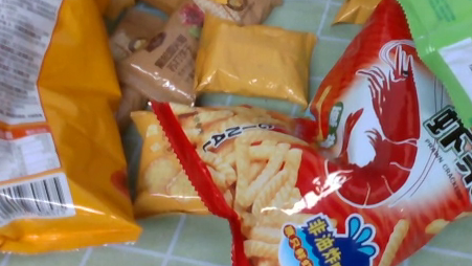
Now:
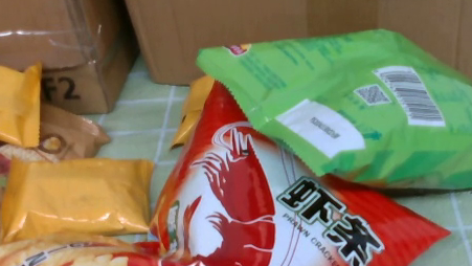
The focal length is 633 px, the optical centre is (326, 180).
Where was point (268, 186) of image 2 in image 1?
[418, 111]
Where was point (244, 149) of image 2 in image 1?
[405, 70]
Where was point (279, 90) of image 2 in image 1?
[448, 23]
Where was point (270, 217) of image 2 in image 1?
[415, 140]
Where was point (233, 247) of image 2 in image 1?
[382, 163]
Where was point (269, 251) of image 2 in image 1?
[408, 170]
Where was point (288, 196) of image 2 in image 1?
[432, 122]
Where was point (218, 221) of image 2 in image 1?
[374, 137]
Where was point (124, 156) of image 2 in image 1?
[293, 26]
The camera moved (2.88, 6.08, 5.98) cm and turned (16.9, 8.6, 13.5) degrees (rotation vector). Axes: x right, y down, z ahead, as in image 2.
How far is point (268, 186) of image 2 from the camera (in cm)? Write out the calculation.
Match in image 1: (418, 111)
Lens distortion: small
Without the rotation = (418, 111) rotated by (-16.9, -8.6, -13.5) degrees = (326, 289)
Parallax in y = 289 - 186 = 103 px
Pixels from centre = 289 - 180 = 109 px
Depth = (focal length * move down - pixels from centre * move ahead) / parallax = (633 * 6.08 - 109 * 5.98) / 103 = (3848.64 - 651.82) / 103 = 3196.82 / 103 = 31.0 cm
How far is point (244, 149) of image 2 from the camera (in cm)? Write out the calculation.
Match in image 1: (405, 70)
Lens distortion: small
Without the rotation = (405, 70) rotated by (-16.9, -8.6, -13.5) degrees = (304, 253)
Parallax in y = 253 - 149 = 104 px
Pixels from centre = 253 - 180 = 73 px
Depth = (focal length * move down - pixels from centre * move ahead) / parallax = (633 * 6.08 - 73 * 5.98) / 104 = (3848.64 - 436.54) / 104 = 3412.1 / 104 = 32.8 cm
